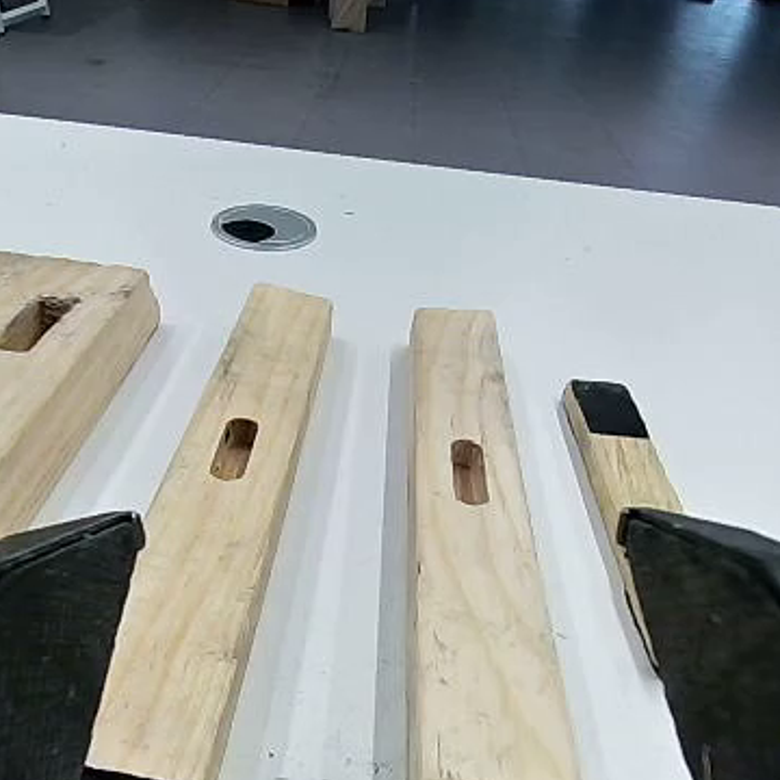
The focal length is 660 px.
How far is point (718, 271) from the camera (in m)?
0.387
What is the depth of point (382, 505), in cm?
22.6
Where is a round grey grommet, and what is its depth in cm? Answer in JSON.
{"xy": [254, 226], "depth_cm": 37.1}
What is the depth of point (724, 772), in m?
0.073
